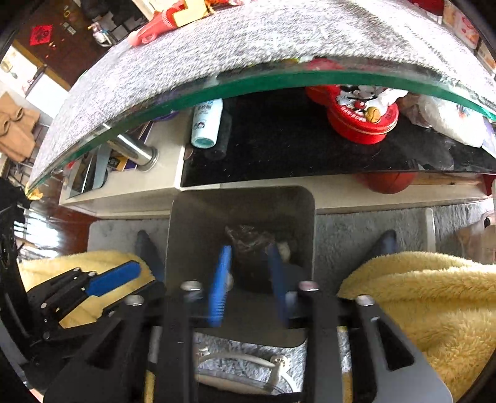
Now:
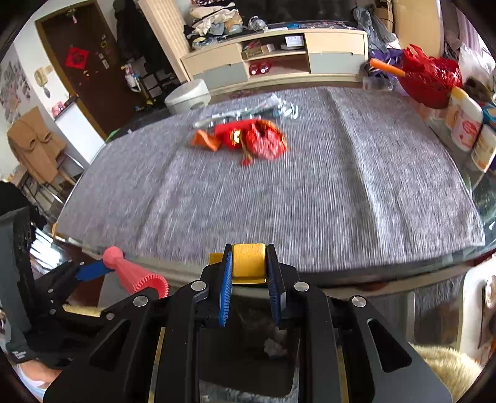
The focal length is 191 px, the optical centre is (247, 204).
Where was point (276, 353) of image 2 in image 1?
hidden
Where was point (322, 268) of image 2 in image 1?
[337, 51]
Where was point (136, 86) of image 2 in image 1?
[106, 40]
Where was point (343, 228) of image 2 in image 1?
[352, 28]
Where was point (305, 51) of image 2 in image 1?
out of view
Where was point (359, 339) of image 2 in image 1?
on the gripper
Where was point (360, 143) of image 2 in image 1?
out of view
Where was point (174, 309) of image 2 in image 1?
on the gripper
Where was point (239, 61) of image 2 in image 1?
out of view
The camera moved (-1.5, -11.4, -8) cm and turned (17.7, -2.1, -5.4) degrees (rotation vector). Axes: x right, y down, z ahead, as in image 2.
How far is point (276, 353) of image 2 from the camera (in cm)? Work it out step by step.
In image 1: hidden, so can't triangulate
Depth by eye ≈ 38.4 cm
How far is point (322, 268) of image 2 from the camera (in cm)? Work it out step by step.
In image 1: (337, 51)
Lens distortion: too large to triangulate
Depth by eye ≈ 16.7 cm
